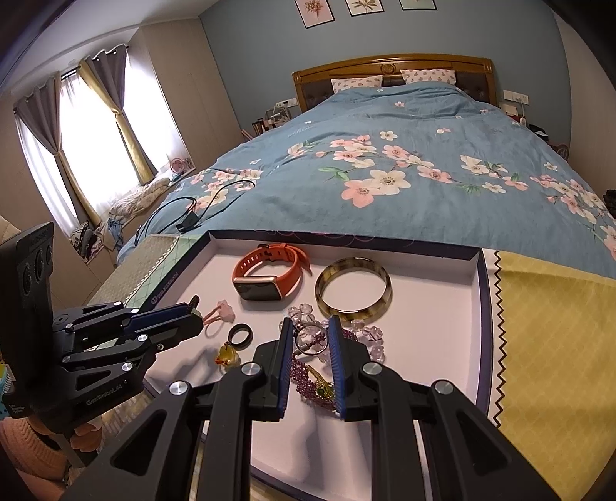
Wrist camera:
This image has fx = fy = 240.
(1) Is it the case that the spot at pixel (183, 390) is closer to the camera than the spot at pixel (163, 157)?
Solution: yes
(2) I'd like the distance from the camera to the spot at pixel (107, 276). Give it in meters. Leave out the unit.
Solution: 1.47
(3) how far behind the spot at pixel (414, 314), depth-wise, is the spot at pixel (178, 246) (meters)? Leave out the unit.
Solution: 0.18
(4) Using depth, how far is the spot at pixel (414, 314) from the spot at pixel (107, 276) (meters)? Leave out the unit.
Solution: 2.21
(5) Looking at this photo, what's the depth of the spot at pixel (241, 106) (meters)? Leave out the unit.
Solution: 2.24
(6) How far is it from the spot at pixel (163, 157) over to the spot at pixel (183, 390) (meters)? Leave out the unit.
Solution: 2.83
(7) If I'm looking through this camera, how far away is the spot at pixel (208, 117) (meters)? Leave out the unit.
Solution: 2.04
